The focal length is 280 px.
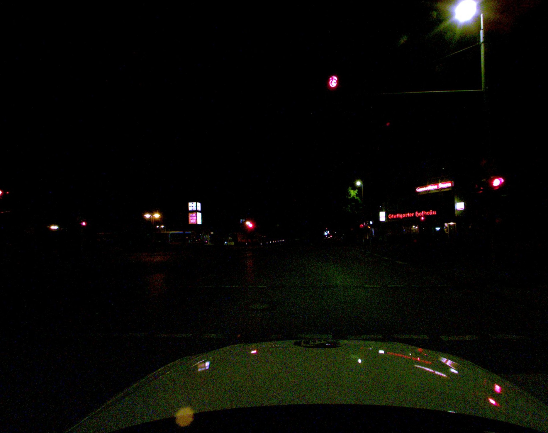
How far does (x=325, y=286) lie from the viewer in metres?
7.93

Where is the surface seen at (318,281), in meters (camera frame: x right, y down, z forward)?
(1.42, 2.03, 8.85)

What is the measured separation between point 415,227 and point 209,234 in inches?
1429

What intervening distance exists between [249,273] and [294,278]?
2.39 meters

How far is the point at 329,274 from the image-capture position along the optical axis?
10366mm

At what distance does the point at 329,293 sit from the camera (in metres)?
7.04

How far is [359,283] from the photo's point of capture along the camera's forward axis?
27.3 feet

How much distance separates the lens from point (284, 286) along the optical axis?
27.2 feet

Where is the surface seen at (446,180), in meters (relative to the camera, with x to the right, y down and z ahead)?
(20.39, -4.29, 31.52)

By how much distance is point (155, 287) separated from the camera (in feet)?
30.0

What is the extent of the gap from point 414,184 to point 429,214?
178 inches

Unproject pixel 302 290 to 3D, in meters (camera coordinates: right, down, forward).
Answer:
(0.76, 1.93, 7.42)

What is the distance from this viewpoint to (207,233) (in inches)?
2256

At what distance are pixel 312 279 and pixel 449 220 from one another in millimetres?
31628

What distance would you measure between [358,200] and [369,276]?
3004 cm

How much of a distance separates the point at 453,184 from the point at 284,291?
31.1 meters

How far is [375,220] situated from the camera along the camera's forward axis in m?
49.2

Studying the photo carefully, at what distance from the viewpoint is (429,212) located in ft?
108
